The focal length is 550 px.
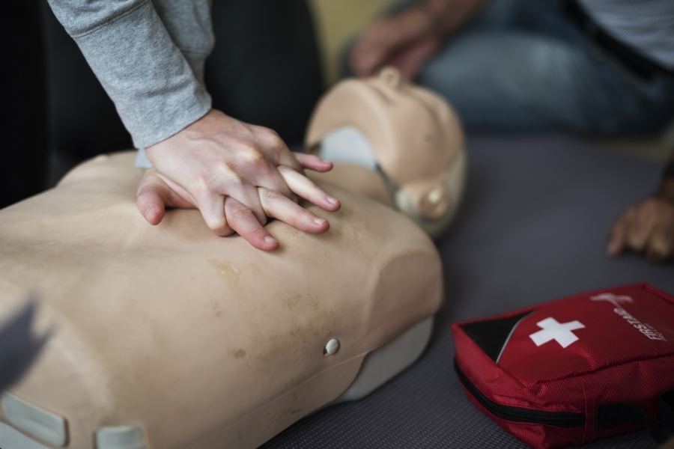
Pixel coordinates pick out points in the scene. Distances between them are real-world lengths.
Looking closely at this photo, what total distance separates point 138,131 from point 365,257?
0.31 meters

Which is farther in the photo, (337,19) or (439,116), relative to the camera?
(337,19)

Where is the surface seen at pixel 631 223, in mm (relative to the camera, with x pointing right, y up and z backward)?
(580, 2, -1074)

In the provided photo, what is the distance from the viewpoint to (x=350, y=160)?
97cm

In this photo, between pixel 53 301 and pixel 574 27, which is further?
pixel 574 27

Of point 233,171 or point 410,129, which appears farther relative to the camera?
point 410,129

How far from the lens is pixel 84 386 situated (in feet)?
1.50

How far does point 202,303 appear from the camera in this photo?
534mm

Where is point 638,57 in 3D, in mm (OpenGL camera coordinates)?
(771, 426, -1396)

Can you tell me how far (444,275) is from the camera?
40.6 inches

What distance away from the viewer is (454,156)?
1.00 m

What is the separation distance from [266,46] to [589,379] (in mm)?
1185

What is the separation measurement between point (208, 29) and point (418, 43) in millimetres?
1163

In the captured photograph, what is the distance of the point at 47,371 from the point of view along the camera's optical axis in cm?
47

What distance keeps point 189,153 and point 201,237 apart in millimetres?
100

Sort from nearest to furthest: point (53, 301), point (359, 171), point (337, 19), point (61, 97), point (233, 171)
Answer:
point (53, 301), point (233, 171), point (359, 171), point (61, 97), point (337, 19)

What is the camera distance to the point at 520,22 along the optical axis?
6.12 feet

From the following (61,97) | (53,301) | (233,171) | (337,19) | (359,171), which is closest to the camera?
(53,301)

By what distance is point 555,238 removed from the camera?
45.9 inches

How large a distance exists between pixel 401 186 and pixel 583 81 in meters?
0.92

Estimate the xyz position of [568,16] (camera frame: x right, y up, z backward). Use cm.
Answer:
(67, 61, -158)

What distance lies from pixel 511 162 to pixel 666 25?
1.58 ft

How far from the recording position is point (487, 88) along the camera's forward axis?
66.7 inches
